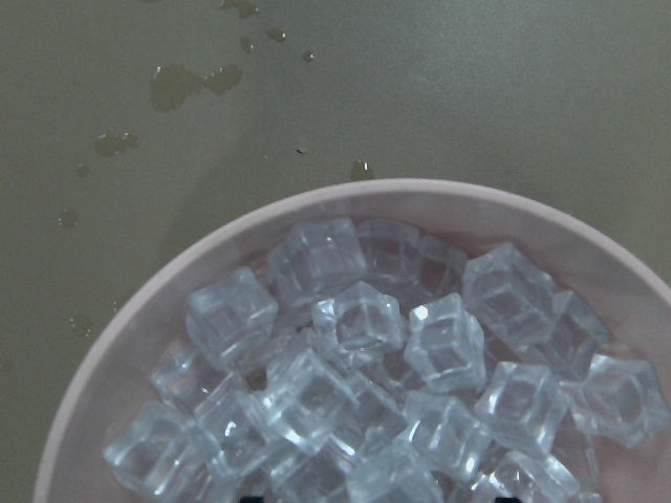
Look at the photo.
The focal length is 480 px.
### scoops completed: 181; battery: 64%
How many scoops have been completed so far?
So far, 181 scoops have been completed.

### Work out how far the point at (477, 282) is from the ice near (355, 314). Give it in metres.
0.042 m

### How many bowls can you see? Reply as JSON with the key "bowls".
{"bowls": 1}

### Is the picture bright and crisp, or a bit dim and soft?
It is a bit dim and soft.

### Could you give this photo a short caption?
Clear cubes in a pale pink bowl

